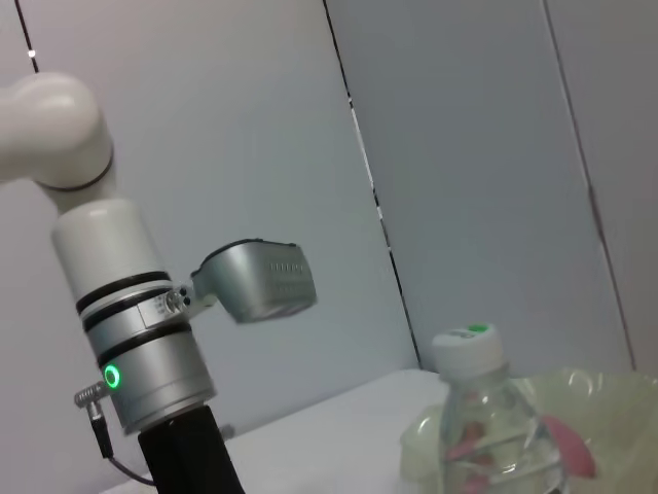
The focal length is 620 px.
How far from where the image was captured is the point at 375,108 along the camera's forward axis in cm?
85.2

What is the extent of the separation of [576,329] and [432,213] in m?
0.244

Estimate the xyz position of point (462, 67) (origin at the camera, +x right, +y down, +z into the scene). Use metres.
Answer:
(0.135, -0.193, 0.668)

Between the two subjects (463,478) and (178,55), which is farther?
(178,55)

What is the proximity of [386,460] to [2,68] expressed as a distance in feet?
2.066

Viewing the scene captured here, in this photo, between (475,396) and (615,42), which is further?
(615,42)

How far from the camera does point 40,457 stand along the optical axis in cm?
74.7

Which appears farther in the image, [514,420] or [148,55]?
[148,55]

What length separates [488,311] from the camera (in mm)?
743

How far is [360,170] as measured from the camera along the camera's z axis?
913 mm

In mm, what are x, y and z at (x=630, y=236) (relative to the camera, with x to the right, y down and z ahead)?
(249, -10, 531)

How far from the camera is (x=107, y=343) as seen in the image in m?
0.373

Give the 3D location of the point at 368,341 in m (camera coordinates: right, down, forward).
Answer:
(0.048, 0.136, 0.909)

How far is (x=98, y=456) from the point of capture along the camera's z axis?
0.773 metres

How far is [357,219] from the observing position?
0.908 metres

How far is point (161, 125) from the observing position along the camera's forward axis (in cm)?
81.3

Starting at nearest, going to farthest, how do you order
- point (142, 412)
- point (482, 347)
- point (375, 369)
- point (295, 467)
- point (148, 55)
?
point (482, 347)
point (142, 412)
point (295, 467)
point (148, 55)
point (375, 369)

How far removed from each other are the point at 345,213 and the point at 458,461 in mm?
630

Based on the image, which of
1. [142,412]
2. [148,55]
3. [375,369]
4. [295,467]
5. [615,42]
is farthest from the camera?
[375,369]

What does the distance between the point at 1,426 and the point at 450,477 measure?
630 mm

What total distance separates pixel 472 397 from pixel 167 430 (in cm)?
18.7

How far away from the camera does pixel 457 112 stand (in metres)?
0.696

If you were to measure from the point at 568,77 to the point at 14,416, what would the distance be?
0.700 meters
